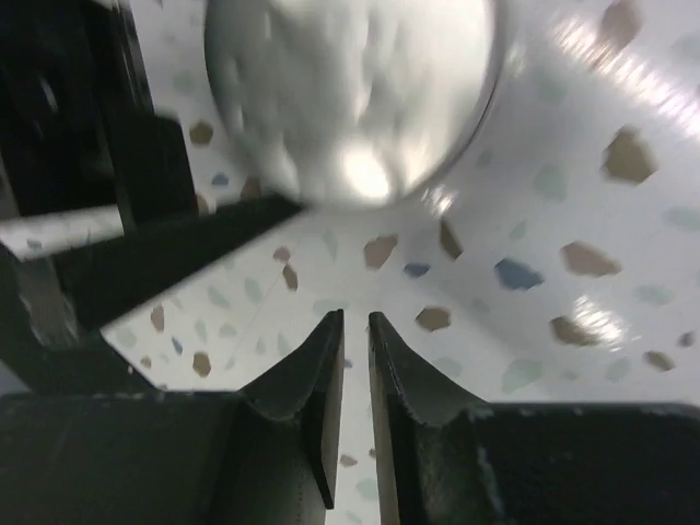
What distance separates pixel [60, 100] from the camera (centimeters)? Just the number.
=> 12.7
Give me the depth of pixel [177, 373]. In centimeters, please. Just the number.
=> 28.2
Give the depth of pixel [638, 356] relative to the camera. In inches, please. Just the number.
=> 6.5
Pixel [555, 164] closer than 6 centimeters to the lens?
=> no
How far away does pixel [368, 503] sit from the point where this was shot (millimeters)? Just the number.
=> 251
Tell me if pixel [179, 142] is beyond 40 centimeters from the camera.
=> no
